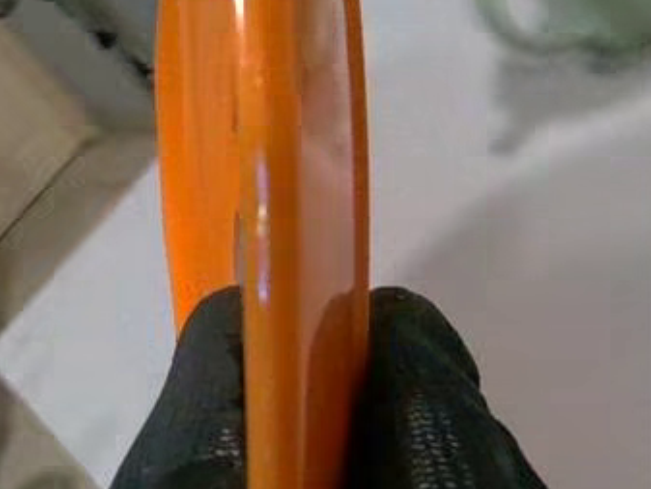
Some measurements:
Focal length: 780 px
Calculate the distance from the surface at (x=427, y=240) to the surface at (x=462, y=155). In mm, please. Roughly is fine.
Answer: 45 millimeters
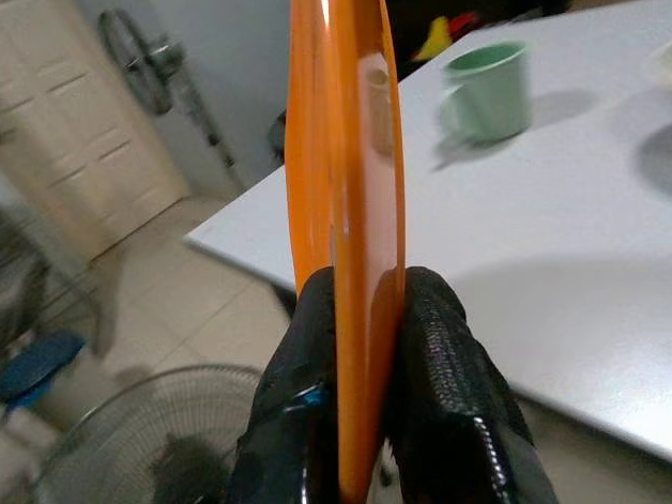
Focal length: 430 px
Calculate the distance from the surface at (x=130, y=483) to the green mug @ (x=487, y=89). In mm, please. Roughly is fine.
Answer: 707 millimeters
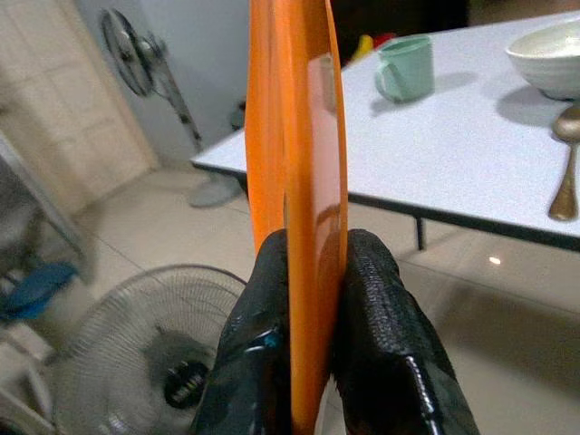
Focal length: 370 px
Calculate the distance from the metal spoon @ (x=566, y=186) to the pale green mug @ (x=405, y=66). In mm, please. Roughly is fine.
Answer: 312 millimeters
